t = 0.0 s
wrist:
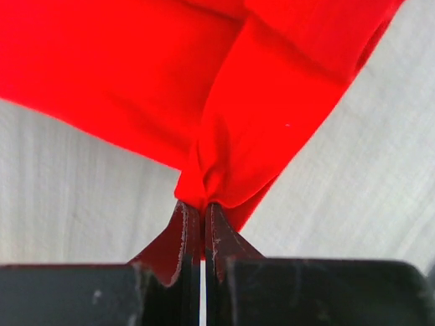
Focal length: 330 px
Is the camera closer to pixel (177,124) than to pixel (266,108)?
no
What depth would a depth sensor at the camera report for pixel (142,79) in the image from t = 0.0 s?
Depth: 18.9 centimeters.
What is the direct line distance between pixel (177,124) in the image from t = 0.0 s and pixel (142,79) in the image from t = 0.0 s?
About 3.3 centimeters apart.
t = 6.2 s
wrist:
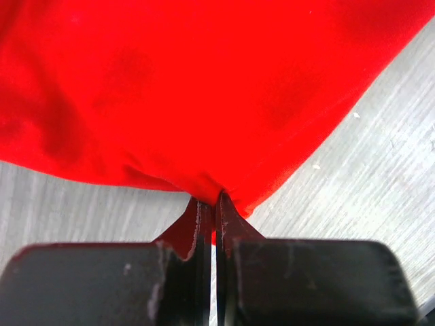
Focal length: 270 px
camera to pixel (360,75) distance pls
Approximately 12.5 centimeters.
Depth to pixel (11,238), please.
Maybe 15.0 centimeters.
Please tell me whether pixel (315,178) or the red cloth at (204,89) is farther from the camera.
Pixel (315,178) is farther.
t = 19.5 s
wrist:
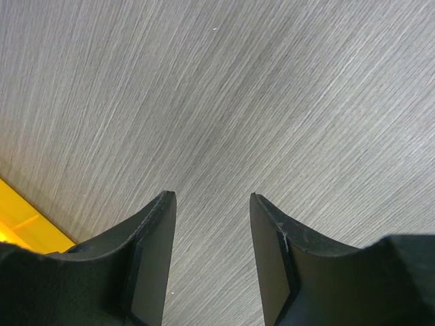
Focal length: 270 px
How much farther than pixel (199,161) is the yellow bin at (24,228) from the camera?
6.6 centimeters behind.
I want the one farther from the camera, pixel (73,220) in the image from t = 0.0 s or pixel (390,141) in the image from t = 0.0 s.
That's pixel (73,220) in the image from t = 0.0 s.
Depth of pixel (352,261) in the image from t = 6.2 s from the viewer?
It's 3.3 centimeters away.
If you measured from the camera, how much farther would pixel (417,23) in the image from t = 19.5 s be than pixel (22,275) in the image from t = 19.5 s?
Pixel (417,23) in the image from t = 19.5 s sits 14.3 centimeters further back.
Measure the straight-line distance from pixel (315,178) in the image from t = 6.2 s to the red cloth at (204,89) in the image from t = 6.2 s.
It comes to 8.3 centimeters.
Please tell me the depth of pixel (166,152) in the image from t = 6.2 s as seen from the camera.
Roughly 13.2 centimeters from the viewpoint.
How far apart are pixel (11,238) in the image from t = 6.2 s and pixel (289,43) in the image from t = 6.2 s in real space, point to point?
Around 18.1 centimeters, point to point.
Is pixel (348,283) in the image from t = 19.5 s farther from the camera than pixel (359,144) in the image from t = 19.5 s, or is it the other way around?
Probably pixel (359,144) in the image from t = 19.5 s.
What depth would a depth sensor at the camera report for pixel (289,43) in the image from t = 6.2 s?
Estimated at 11.9 centimeters.
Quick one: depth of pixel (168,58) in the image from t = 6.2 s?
Depth: 11.7 centimeters.
